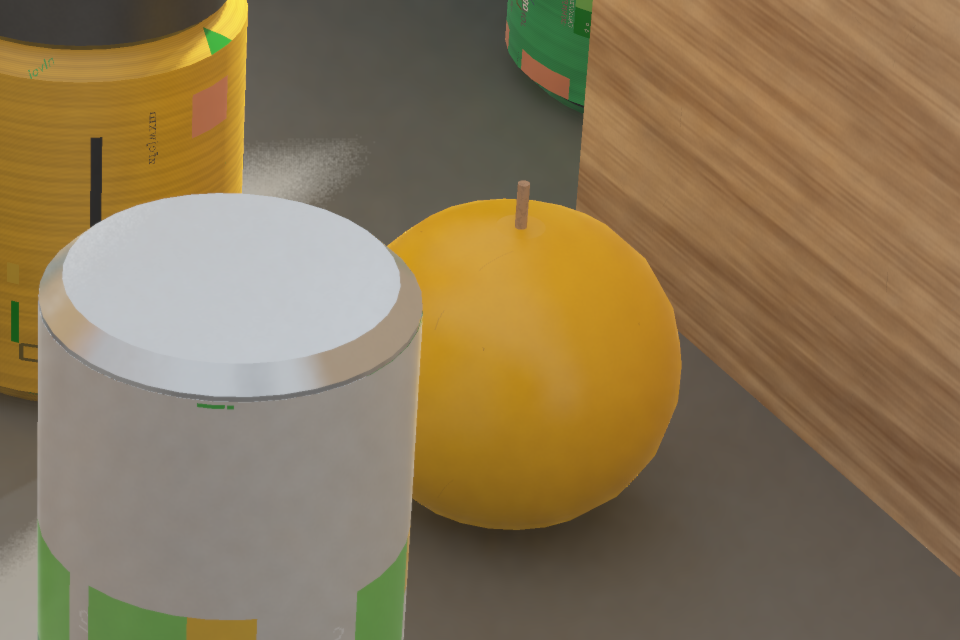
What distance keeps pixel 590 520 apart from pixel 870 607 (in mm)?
64

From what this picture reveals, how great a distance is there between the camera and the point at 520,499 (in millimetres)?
810

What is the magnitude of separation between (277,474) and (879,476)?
0.730ft

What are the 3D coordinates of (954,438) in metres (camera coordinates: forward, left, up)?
(0.823, -0.098, -0.025)

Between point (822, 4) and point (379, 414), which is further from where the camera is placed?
point (822, 4)

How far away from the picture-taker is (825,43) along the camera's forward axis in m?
0.83

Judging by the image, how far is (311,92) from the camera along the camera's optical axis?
3.292ft

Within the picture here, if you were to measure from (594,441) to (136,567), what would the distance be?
0.15 m

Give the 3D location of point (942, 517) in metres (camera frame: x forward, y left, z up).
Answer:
(0.833, -0.097, -0.041)

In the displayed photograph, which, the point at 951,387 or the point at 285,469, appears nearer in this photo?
the point at 285,469

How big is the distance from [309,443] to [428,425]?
142 millimetres

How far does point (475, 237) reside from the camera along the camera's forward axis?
813 millimetres

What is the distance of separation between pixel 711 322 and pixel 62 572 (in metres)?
0.25

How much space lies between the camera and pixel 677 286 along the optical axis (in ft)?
2.98

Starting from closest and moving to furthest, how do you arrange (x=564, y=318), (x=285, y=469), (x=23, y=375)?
(x=285, y=469) → (x=564, y=318) → (x=23, y=375)

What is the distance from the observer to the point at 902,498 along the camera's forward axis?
0.84 metres

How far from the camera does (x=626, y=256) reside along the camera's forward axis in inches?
32.27

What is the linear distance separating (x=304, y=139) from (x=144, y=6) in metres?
0.16

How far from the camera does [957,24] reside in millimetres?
790

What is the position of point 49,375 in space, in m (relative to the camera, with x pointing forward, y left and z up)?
(0.675, 0.073, -0.009)

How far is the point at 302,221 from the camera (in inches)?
27.49

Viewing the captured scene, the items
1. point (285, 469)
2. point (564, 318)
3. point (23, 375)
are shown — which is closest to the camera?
point (285, 469)
